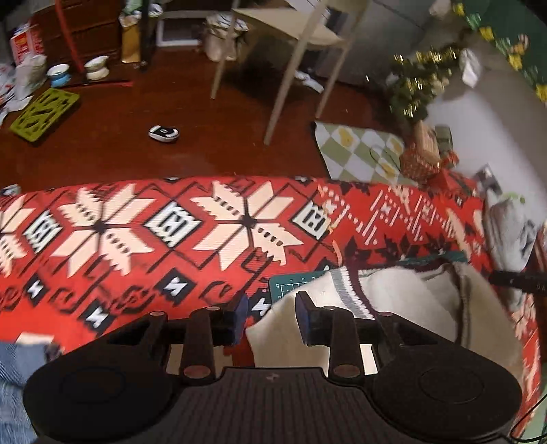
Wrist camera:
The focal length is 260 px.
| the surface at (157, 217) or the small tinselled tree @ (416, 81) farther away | the small tinselled tree @ (416, 81) |
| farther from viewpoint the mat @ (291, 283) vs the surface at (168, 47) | the surface at (168, 47) |
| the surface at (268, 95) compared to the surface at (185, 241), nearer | the surface at (185, 241) |
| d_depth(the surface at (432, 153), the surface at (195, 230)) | 73.7 centimetres |
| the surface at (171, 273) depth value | 18.3 centimetres |
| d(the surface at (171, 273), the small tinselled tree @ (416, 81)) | 145.3 centimetres |
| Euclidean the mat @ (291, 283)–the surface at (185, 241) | 9.3 centimetres |
